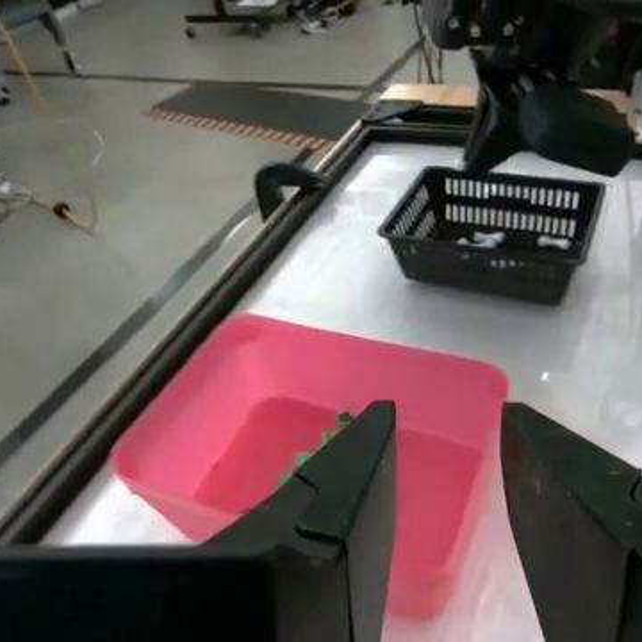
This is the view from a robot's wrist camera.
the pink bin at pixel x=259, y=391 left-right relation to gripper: left
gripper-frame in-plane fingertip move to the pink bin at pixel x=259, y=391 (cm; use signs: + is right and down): -10.5, 12.1
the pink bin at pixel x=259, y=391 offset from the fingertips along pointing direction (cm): 25.8
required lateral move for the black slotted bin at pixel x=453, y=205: right
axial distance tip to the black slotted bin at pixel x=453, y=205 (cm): 42.6
